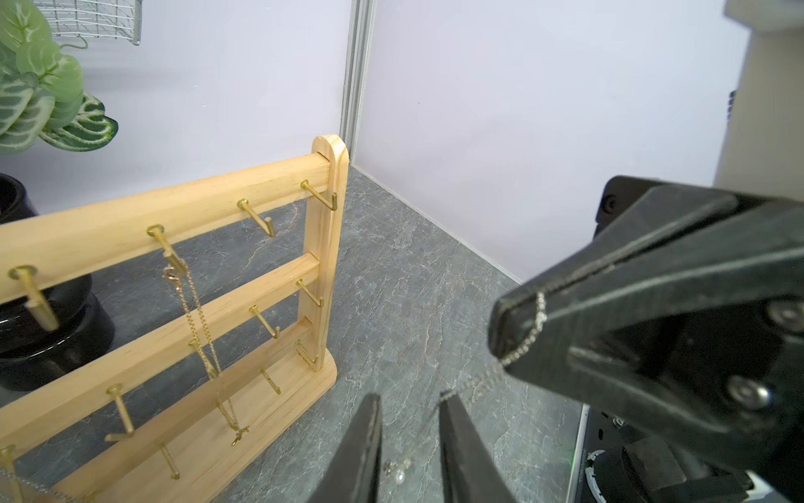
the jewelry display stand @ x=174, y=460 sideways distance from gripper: left by 0.218 metres
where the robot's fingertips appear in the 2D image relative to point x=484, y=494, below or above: above
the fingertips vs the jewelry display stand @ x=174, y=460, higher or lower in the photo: higher
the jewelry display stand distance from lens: 0.265 metres
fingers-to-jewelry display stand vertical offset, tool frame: down by 0.198 metres
